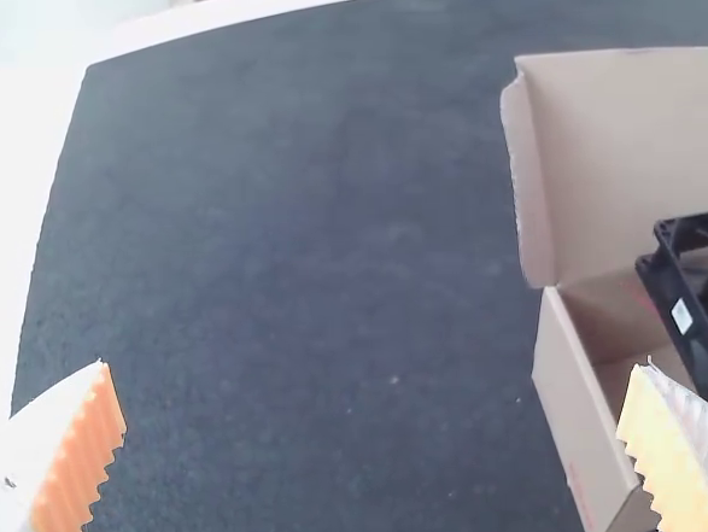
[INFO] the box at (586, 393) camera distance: 0.297 meters
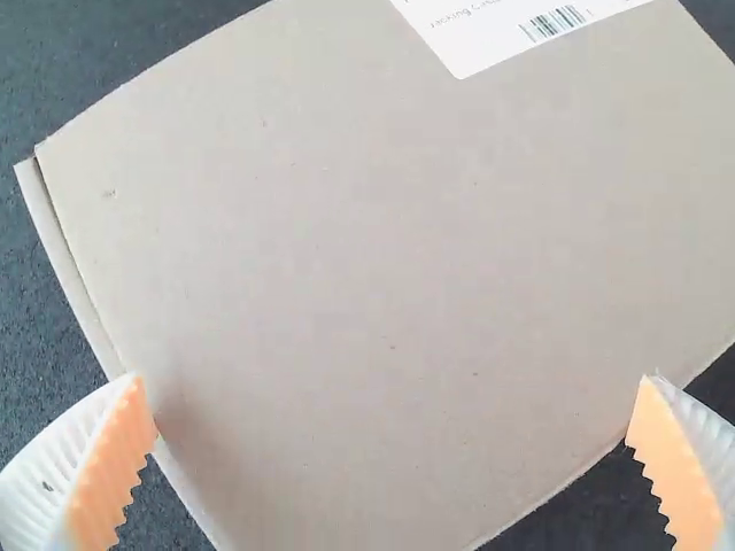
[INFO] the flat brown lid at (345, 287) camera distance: 0.131 meters
